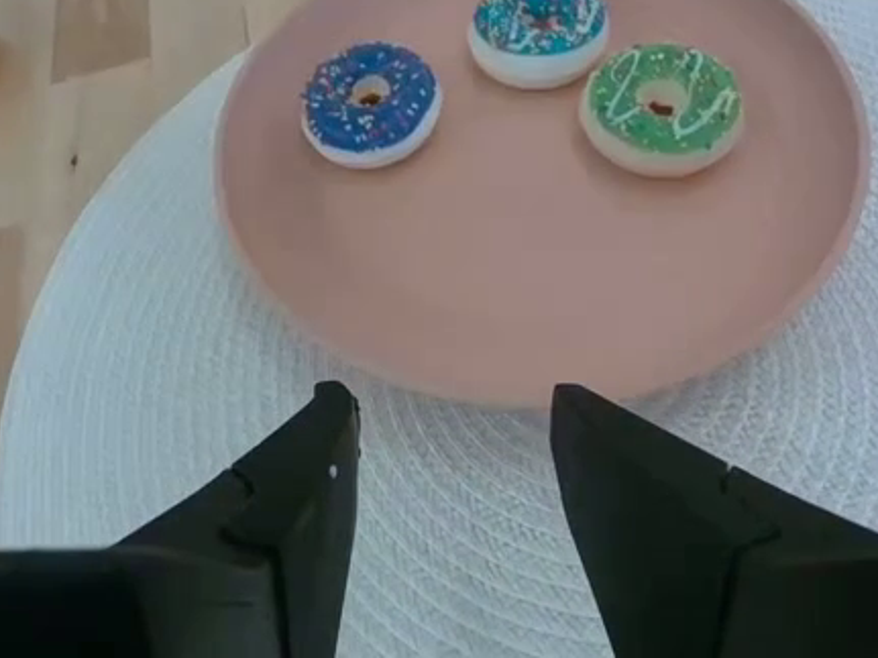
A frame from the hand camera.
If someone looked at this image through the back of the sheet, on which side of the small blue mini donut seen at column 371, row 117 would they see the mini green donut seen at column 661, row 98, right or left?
Left.
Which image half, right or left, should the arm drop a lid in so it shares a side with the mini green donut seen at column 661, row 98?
Right.
